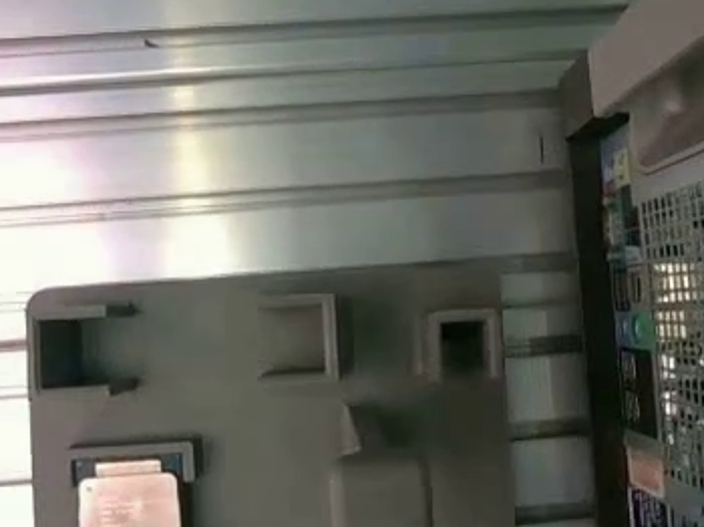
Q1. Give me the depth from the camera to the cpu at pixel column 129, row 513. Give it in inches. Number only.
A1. 13.7

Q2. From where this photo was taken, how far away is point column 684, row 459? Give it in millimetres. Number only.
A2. 296

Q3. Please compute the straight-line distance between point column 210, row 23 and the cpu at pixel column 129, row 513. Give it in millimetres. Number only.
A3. 228

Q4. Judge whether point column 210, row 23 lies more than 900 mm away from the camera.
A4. no

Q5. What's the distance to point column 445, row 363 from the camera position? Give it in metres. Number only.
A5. 0.358

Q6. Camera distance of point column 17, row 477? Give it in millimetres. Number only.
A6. 369

